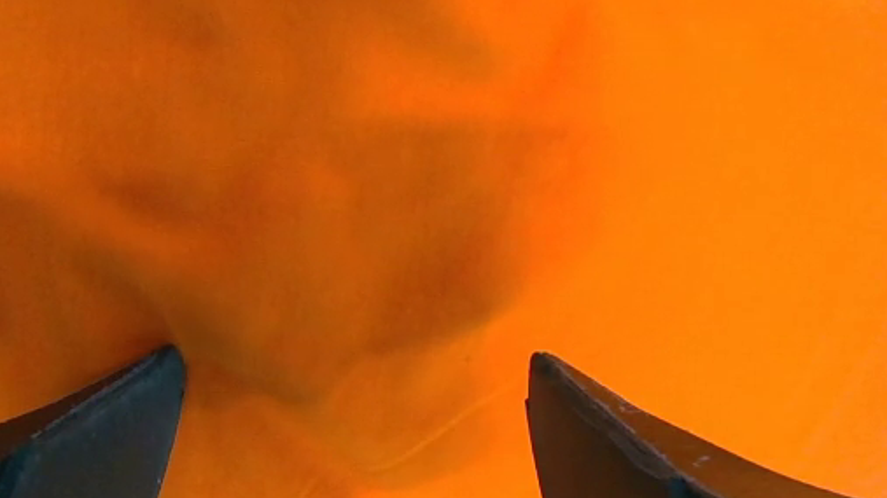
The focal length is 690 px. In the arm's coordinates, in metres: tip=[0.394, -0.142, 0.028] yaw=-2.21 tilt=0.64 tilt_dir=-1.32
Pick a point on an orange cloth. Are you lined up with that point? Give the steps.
Orange cloth: pixel (368, 131)
Going straight down, the gripper lands at: (334, 349)
Offset right in the picture ≈ 0.009 m
Offset up in the picture ≈ 0.048 m
Picture right, in the arm's axes = (cos(yaw), sin(yaw)) = (cos(-2.21), sin(-2.21)) = (-0.597, -0.803)
Picture up, in the arm's axes = (-sin(yaw), cos(yaw)) = (0.803, -0.597)
Move = offset right * picture right + offset up * picture up = 0.009 * (-0.597, -0.803) + 0.048 * (0.803, -0.597) = (0.033, -0.036) m
Target = tip + move = (0.394, -0.142) + (0.033, -0.036) = (0.427, -0.178) m
Distance to move = sqrt(0.033^2 + (-0.036)^2) = 0.049 m
Lined up (within 0.02 m)? 0.049 >= 0.02, so no
